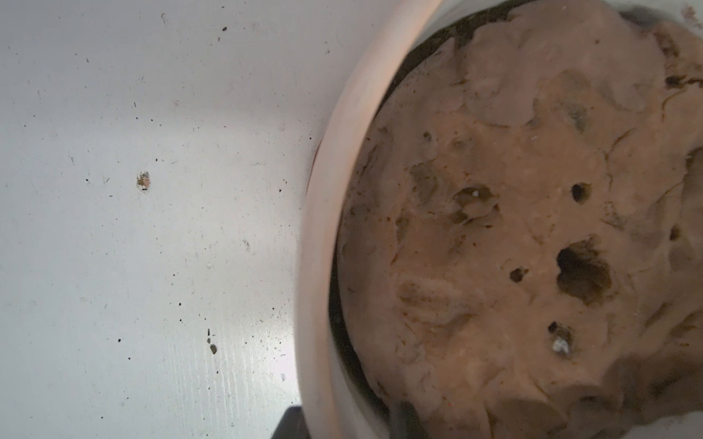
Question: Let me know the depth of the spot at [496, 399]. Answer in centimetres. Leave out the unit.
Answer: 13

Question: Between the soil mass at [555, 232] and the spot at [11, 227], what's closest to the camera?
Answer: soil mass at [555, 232]

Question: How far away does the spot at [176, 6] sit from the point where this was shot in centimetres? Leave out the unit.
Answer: 18

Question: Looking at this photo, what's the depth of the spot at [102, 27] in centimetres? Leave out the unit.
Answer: 17

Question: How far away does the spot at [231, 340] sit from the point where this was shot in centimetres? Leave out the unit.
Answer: 21

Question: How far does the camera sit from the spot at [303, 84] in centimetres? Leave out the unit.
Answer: 19

